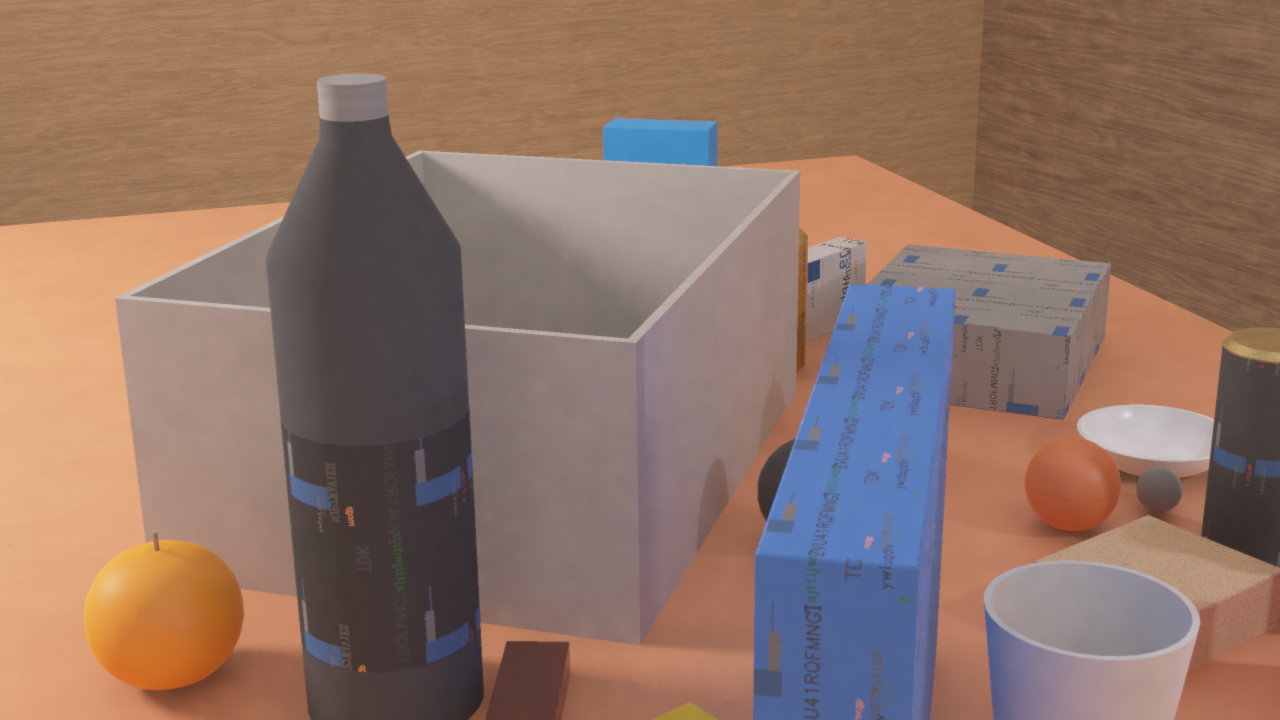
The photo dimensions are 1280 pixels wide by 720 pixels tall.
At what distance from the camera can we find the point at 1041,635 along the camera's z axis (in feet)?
2.368

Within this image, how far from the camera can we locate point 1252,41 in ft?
11.526

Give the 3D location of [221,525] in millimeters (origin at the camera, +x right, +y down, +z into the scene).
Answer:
(-238, 94, 915)

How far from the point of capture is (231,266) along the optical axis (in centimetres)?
98.9

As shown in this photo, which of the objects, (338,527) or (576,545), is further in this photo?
(576,545)

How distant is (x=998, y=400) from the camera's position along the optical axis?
3.842ft

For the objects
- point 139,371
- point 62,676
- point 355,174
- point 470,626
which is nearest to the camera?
point 355,174

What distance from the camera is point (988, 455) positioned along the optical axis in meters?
1.097

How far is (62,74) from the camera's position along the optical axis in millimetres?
3323

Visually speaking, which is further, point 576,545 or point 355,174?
point 576,545

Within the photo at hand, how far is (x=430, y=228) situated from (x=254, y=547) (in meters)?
0.286

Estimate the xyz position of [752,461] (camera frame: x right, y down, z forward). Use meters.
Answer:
(0.076, 0.069, 1.091)

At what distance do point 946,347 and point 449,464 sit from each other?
0.231 m

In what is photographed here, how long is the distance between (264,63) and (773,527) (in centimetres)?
317.3

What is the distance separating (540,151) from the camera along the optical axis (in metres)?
3.855

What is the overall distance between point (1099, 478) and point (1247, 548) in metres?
0.090

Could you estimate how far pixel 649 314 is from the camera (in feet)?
4.028
